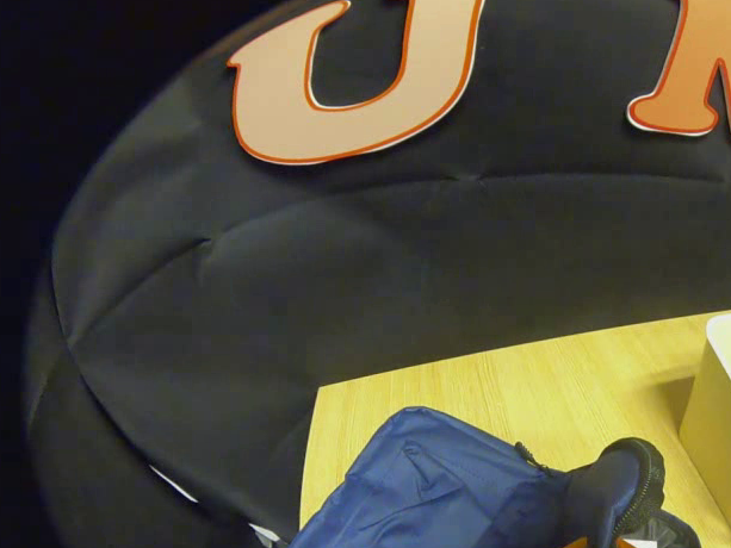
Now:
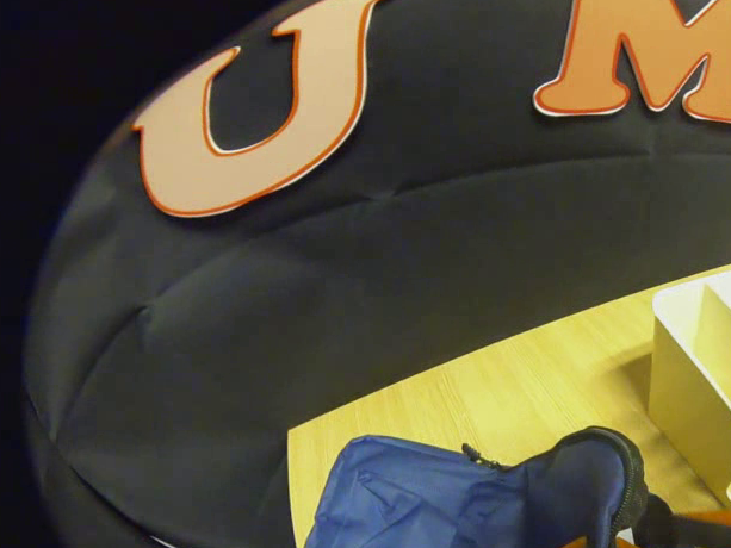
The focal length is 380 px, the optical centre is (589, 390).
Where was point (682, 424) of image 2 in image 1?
[711, 449]
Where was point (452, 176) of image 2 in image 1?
[537, 172]
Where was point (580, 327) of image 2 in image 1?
[627, 339]
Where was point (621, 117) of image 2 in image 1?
[706, 141]
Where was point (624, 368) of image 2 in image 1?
[662, 387]
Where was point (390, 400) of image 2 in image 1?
[428, 377]
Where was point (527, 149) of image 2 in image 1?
[612, 157]
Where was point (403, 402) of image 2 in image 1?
[441, 381]
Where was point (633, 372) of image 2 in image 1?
[671, 392]
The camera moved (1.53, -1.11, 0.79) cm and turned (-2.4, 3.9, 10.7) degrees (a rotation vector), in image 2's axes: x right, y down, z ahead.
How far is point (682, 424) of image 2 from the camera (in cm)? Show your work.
Same point in image 1: (711, 449)
Lens distortion: too large to triangulate
Depth by eye: about 43.4 cm
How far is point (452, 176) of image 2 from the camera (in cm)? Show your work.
Same point in image 1: (537, 172)
Lens distortion: too large to triangulate
Depth by eye: about 33.7 cm
